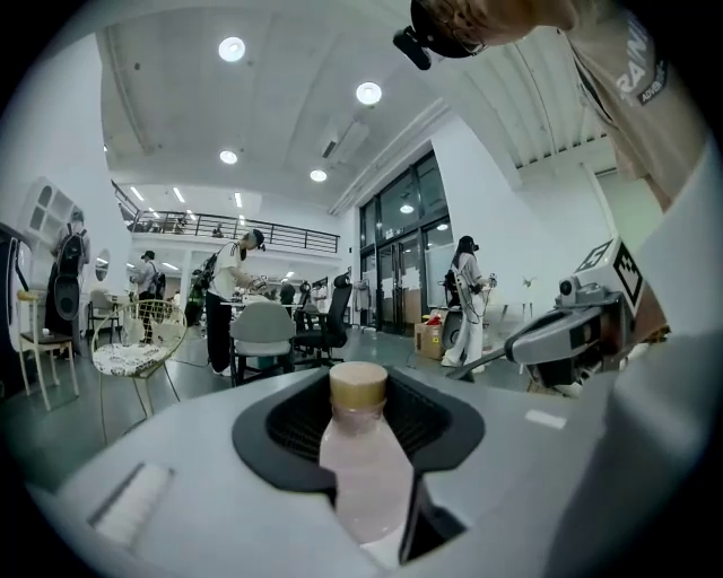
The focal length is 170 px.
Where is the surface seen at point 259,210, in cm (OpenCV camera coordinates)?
(-365.9, -278.3, 532.3)

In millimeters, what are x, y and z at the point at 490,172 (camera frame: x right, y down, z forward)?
(2168, -1931, 2113)

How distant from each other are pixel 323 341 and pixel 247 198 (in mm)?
6766

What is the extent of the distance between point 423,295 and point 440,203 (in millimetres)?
2189

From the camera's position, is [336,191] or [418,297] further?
[336,191]

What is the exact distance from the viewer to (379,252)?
525.5 cm

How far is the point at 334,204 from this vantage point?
6268mm

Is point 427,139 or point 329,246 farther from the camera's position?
point 329,246

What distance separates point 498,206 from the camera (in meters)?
2.093

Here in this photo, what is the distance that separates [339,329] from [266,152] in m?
5.950

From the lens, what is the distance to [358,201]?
574.2 cm

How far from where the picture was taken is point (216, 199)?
5.033 m

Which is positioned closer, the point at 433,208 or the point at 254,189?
the point at 433,208

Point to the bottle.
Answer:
[364,464]

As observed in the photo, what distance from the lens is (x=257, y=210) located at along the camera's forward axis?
5389 millimetres

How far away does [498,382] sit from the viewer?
1335 millimetres

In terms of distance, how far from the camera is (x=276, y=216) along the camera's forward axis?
5637mm

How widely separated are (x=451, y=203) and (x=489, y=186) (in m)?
0.775
